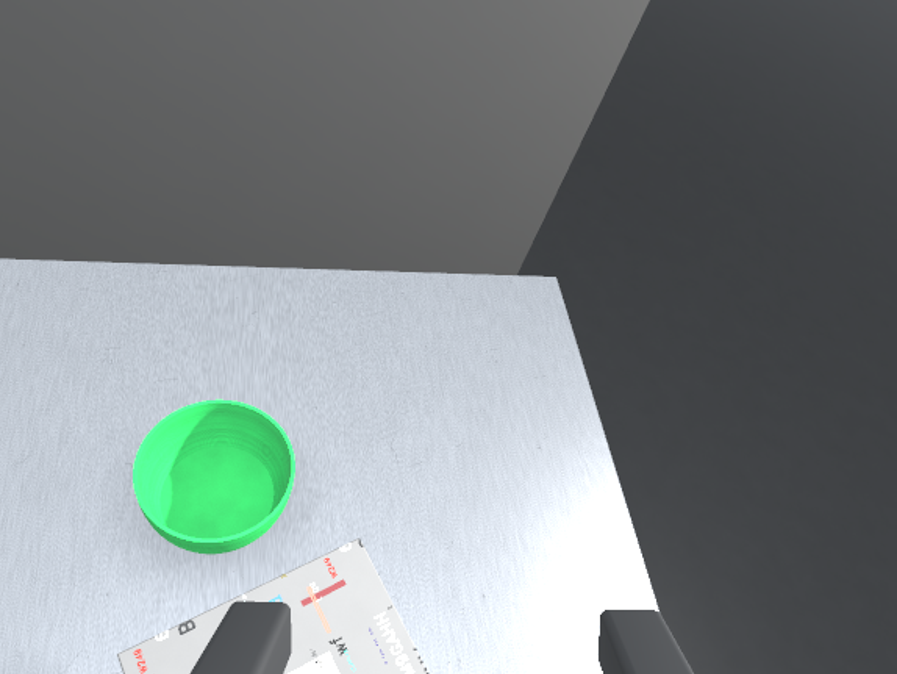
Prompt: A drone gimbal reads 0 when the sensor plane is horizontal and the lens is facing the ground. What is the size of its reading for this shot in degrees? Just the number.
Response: 38

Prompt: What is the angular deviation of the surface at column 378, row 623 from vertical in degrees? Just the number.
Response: 90

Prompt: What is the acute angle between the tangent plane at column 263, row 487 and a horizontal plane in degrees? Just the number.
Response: 1

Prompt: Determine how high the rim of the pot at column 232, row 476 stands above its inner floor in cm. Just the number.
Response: 5

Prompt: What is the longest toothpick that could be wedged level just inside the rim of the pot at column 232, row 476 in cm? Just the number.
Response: 10

